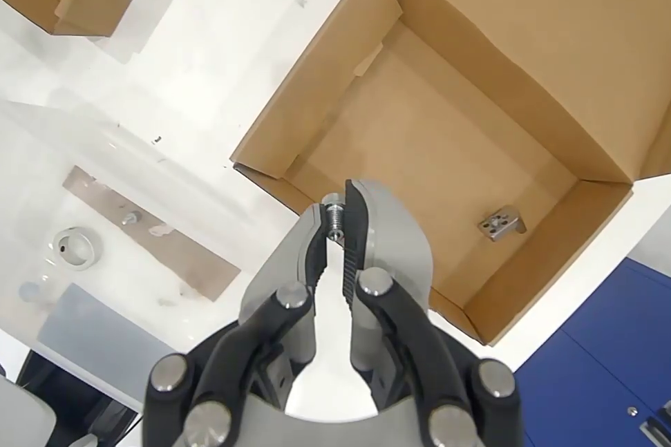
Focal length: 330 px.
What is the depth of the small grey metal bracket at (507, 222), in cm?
33.8
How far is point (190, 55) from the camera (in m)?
0.33
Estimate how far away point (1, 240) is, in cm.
35.6
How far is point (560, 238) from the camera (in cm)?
34.3
